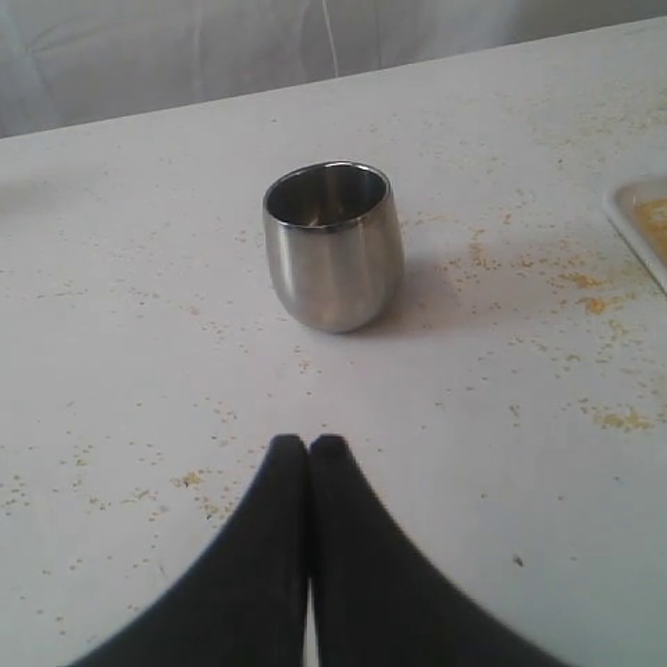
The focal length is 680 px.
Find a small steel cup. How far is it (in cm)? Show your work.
Pixel: (330, 211)
Opposite edges: (324, 163), (345, 331)
Size in the image = √((345 - 324)² + (331 - 163)²) = 169 px
Actual size ≈ 9.4 cm
Depth = focal length · actual size / size in the image = 680 · 9.4 / 169 = 37.8 cm
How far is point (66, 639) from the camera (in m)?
0.257
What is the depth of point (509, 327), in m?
0.359
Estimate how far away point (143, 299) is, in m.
0.431
